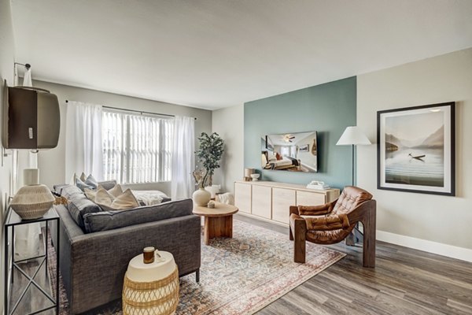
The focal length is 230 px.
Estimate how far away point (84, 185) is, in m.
3.326
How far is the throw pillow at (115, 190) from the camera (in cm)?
292.2
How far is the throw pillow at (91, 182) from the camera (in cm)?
360.4
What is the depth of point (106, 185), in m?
4.055
